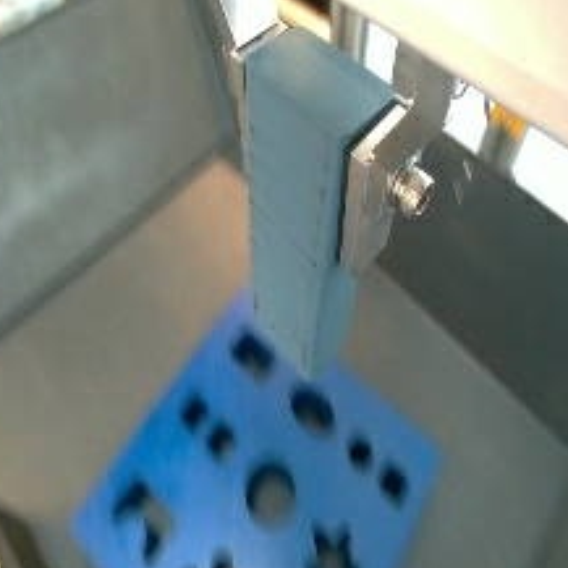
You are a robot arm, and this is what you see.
The spot at pixel (503, 548) has a depth from the camera of 36.6 centimeters.
The spot at pixel (213, 543) sits 32.8 centimeters from the camera.
The z-distance from the camera to the spot at pixel (215, 430) is 37.6 centimeters.
The front-to-back separation from the spot at pixel (273, 74) back to the spot at pixel (558, 488) is 27.1 centimeters.
Measured from the camera, the spot at pixel (124, 532) is 33.2 centimeters away.
The real-world distance between the spot at pixel (213, 543) and the spot at pixel (558, 488) is approximately 32.9 centimeters.
